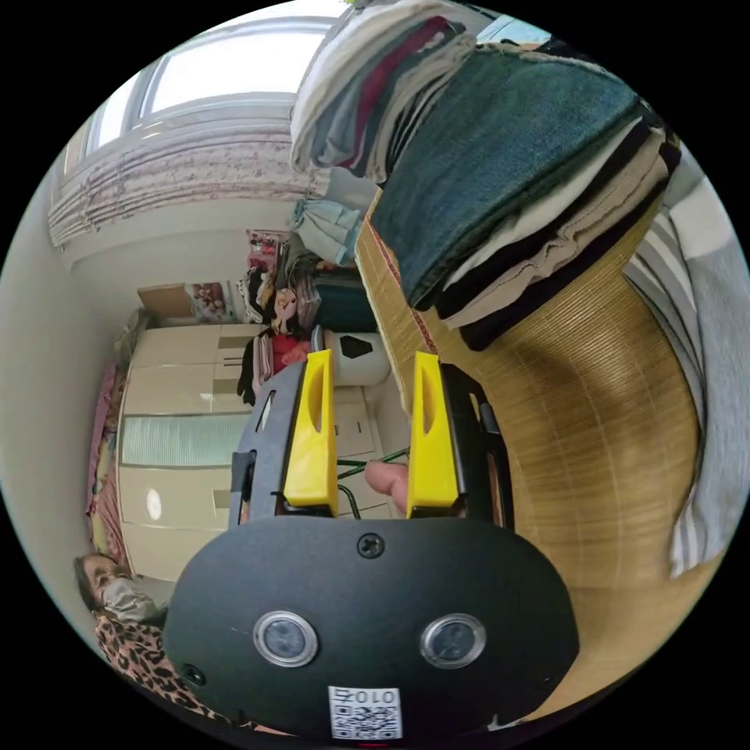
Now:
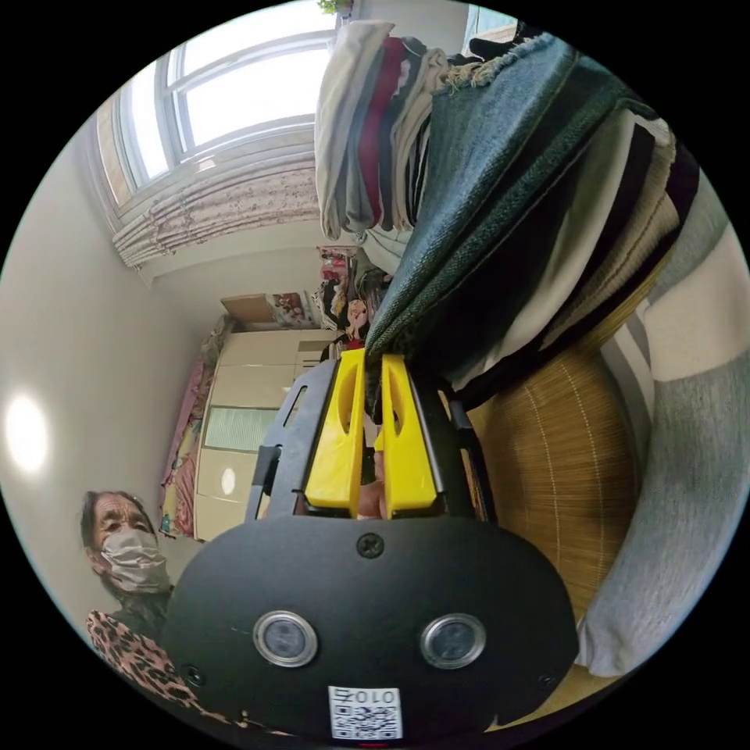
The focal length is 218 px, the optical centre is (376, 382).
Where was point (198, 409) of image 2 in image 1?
[112, 420]
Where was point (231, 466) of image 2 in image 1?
[154, 485]
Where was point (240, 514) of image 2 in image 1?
[172, 542]
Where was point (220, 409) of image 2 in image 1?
[135, 419]
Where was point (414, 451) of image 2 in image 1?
moved
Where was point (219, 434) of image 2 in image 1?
[137, 449]
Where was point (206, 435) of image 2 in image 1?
[122, 451]
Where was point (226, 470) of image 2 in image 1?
[150, 491]
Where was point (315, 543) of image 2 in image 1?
on the gripper
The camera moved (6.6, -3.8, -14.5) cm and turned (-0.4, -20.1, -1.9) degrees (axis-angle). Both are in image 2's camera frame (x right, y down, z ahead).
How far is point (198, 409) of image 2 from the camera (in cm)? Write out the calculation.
In image 1: (112, 420)
Lens distortion: too large to triangulate
Depth ≈ 213.7 cm
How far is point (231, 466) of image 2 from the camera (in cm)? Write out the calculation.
In image 1: (154, 485)
Lens distortion: too large to triangulate
Depth ≈ 195.7 cm
